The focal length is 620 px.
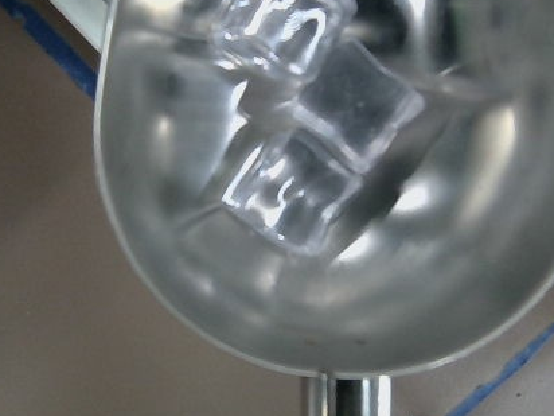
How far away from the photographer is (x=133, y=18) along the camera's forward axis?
0.133 m

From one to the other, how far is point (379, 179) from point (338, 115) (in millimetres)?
17

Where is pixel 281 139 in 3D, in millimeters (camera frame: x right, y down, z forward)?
(1, -15, 132)

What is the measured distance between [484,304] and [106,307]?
0.806ft

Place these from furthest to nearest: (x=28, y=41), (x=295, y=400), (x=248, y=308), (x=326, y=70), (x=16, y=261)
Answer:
(x=295, y=400)
(x=16, y=261)
(x=28, y=41)
(x=326, y=70)
(x=248, y=308)

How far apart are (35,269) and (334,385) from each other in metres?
0.237

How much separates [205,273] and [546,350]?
13.25 inches

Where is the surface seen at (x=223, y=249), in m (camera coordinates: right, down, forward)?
(-0.011, 0.008, 0.124)

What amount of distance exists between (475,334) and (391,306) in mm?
16

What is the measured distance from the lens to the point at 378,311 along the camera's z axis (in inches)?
4.68

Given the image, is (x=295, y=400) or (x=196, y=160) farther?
(x=295, y=400)

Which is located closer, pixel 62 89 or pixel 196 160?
pixel 196 160

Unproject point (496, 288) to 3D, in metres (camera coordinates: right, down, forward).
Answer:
(0.042, 0.015, 0.118)

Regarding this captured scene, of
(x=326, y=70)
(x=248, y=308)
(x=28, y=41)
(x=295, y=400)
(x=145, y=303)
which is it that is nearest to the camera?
(x=248, y=308)

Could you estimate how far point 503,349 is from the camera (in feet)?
1.261

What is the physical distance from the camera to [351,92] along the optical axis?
0.137 meters

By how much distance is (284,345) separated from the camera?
0.116m

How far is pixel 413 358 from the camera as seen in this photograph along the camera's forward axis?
4.48 inches

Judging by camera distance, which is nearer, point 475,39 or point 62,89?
point 475,39

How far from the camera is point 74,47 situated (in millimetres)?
286

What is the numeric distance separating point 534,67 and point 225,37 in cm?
6.7

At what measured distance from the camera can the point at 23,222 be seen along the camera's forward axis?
0.303 meters

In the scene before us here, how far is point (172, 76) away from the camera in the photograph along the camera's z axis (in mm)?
133
